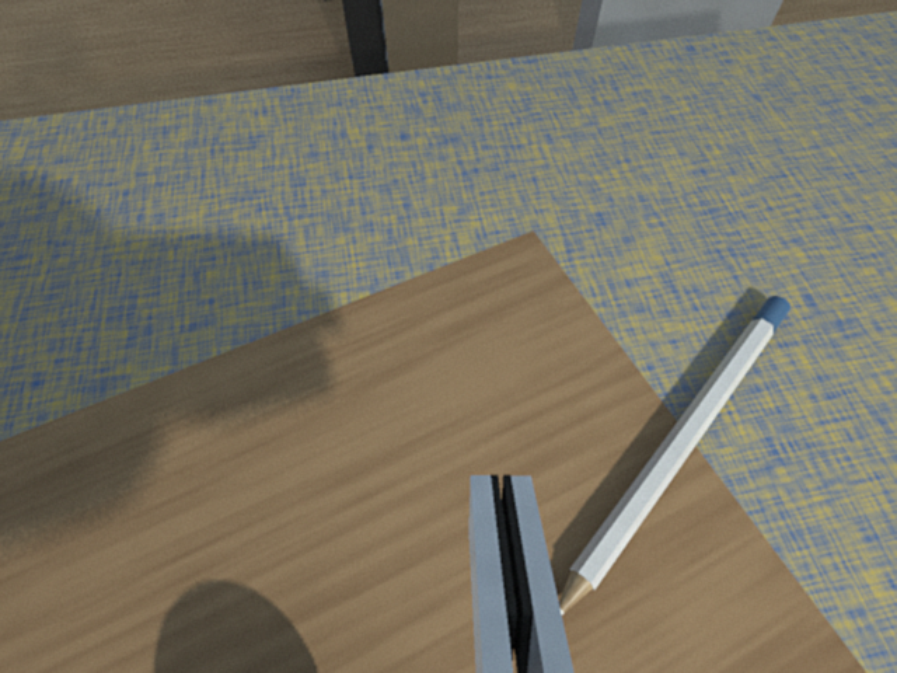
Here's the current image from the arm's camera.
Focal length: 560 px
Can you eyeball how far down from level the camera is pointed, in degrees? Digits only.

59

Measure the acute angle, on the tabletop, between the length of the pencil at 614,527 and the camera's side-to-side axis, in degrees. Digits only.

48

